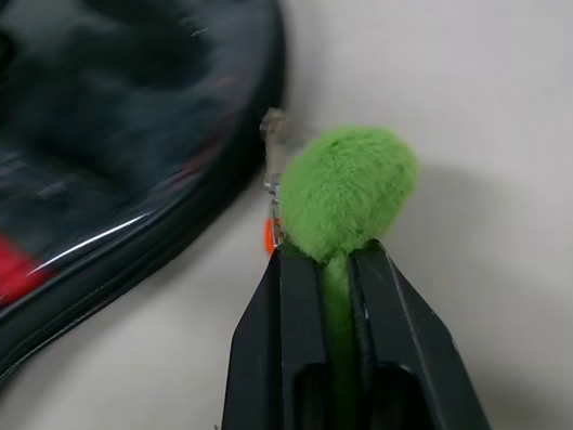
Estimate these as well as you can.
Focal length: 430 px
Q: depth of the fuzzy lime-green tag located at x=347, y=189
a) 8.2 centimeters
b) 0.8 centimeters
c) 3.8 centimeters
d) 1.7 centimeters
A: a
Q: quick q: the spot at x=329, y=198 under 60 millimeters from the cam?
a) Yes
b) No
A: b
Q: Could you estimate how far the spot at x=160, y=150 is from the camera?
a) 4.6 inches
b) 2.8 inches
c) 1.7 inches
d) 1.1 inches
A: a
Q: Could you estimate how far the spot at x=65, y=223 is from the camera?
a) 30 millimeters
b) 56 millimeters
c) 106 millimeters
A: c
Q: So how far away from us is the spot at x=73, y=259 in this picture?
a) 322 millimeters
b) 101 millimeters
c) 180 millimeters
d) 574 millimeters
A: b
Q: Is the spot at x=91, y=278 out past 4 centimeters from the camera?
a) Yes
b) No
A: a
